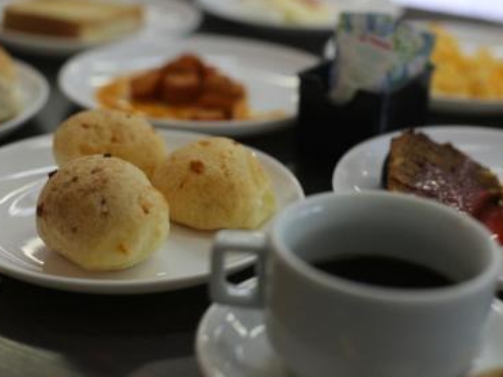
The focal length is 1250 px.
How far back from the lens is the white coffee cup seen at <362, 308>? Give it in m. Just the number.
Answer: 0.48
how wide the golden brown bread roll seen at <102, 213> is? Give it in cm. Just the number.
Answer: 6
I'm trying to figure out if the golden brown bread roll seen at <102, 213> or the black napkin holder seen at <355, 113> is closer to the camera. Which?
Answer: golden brown bread roll
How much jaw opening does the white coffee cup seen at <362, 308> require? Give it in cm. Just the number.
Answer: 7
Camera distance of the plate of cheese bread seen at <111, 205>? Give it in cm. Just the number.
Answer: 58
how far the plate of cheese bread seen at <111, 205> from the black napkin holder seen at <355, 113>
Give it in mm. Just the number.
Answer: 209
